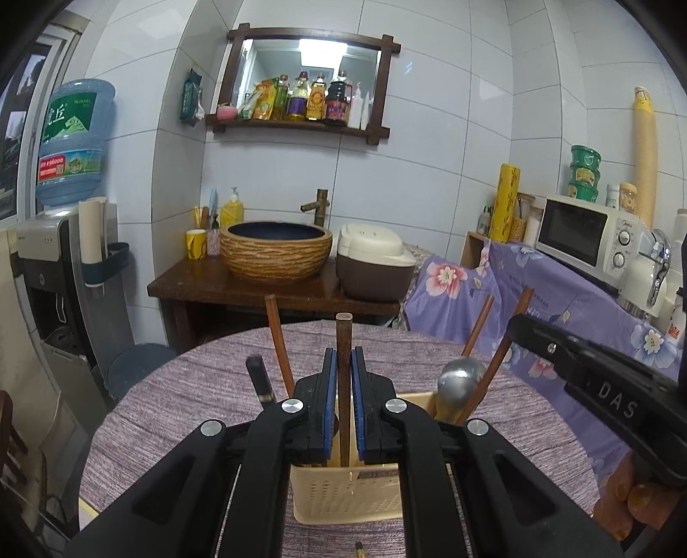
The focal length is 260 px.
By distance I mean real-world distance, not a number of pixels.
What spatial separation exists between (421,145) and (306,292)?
2.753 feet

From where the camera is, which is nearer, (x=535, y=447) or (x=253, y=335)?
(x=535, y=447)

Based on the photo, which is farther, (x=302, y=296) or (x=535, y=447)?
(x=302, y=296)

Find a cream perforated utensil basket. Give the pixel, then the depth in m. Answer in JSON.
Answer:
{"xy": [348, 498], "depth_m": 0.165}

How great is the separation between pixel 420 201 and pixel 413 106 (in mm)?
459

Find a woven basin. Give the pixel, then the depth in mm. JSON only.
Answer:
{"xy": [277, 251], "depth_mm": 700}

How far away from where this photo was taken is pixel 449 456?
0.061m

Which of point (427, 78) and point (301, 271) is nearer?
point (301, 271)

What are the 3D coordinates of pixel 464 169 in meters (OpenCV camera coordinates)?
(0.581, -0.572, 1.086)

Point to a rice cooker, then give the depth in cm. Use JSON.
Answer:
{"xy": [373, 266], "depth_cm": 68.6}

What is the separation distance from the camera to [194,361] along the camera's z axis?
403 mm

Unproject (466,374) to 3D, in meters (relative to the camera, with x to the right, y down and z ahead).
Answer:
(0.102, 0.072, 0.196)

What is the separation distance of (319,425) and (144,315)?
3.207 feet

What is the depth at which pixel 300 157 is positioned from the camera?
0.991 meters

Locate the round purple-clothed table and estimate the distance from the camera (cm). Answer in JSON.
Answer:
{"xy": [180, 395], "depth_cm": 32.6}

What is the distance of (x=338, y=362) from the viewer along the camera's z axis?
0.389 ft

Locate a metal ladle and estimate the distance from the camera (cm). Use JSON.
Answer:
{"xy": [457, 380], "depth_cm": 19.5}

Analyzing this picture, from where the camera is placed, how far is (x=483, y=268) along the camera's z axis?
0.993 m

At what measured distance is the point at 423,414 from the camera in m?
0.071

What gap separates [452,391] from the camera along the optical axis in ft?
0.630

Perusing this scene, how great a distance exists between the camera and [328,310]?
73.9 cm

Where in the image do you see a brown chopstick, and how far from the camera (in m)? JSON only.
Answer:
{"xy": [343, 343], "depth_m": 0.119}

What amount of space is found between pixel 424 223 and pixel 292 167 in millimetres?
644
